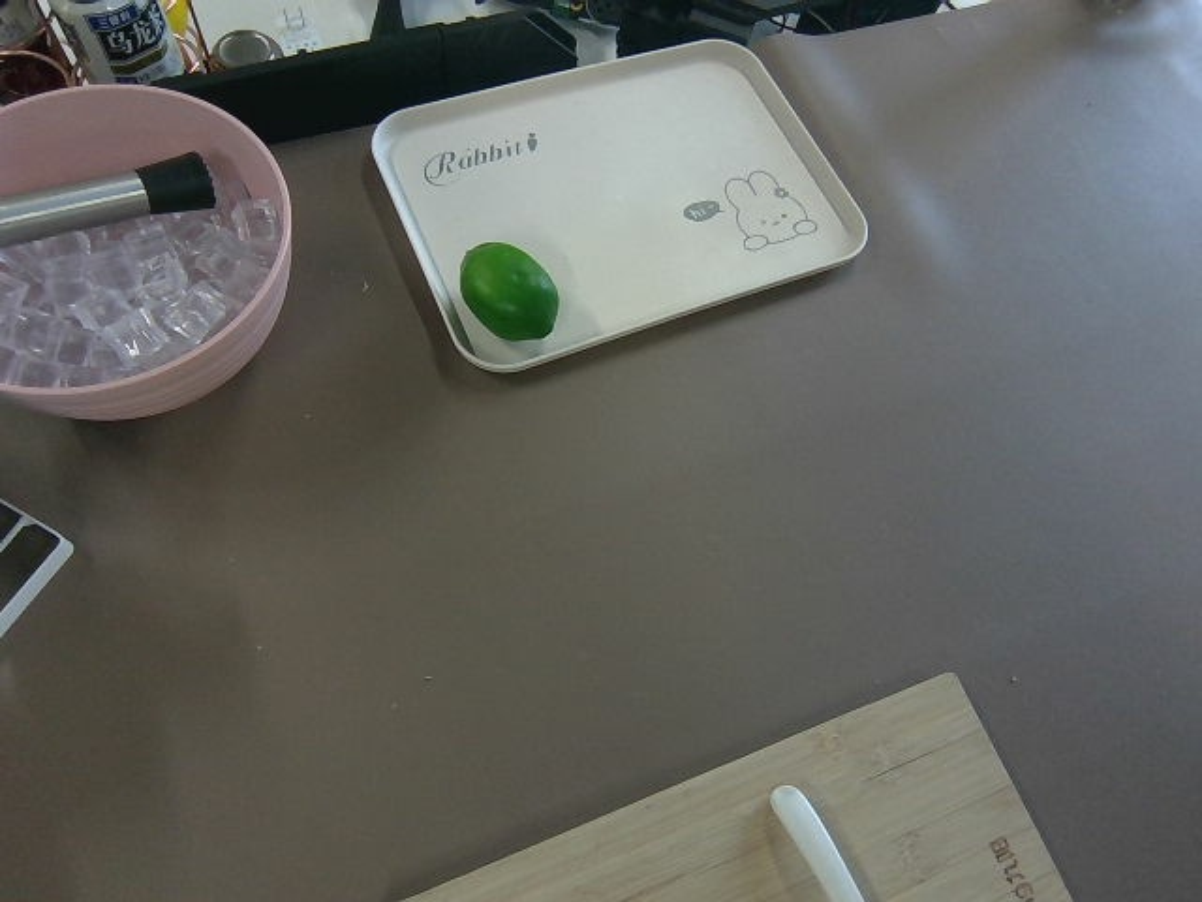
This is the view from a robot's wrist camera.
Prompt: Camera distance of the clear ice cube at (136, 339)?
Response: 453 millimetres

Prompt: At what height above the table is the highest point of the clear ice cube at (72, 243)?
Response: 71 millimetres

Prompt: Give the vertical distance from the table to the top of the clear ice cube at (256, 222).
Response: 76 millimetres

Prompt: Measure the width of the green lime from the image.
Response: 67 millimetres

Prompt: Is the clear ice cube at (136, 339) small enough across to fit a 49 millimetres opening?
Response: yes

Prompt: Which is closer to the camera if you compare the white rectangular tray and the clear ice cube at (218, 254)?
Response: the clear ice cube

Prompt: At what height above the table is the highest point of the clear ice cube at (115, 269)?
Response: 70 millimetres

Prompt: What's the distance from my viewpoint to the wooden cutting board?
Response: 458 millimetres

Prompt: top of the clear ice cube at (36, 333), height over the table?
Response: 69 millimetres

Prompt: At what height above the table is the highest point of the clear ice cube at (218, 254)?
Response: 67 millimetres

